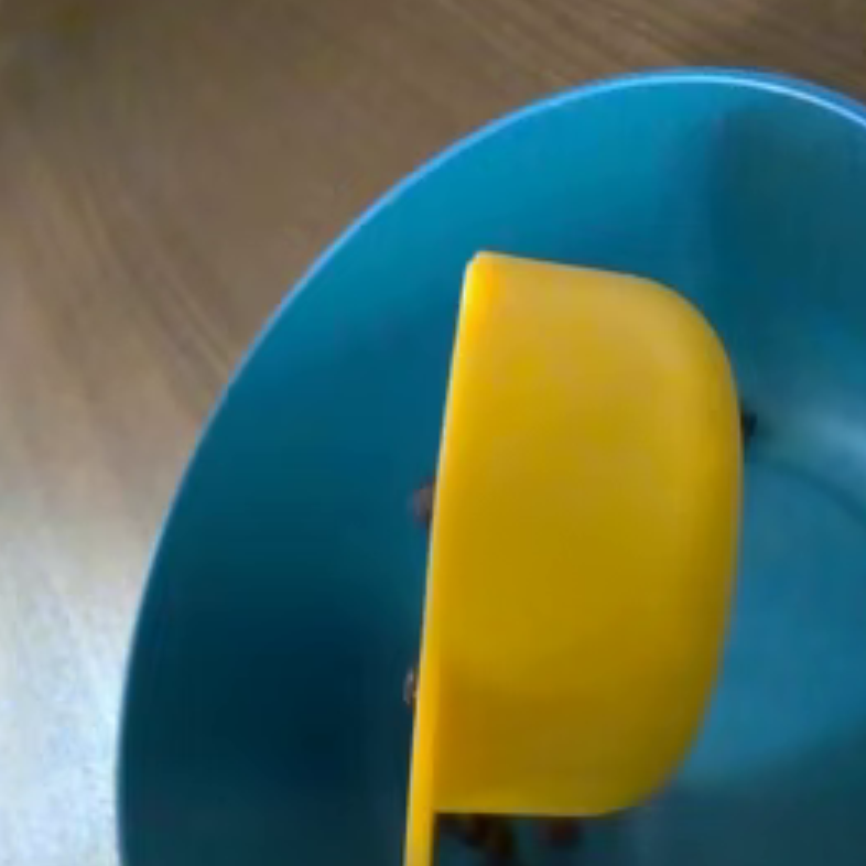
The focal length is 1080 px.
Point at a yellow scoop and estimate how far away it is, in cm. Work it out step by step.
Position in the image: (590, 437)
Edge pixels: (426, 621), (719, 648)
Size in pixels = sqrt((719 - 426)**2 + (648 - 621)**2) = 294 px
Real size ~ 3.0 cm
Distance = focal length * real size / size in pixels = 1080 * 3.0 / 294 = 11.0 cm
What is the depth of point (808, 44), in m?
0.272
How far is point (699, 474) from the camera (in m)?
0.108
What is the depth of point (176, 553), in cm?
21.7
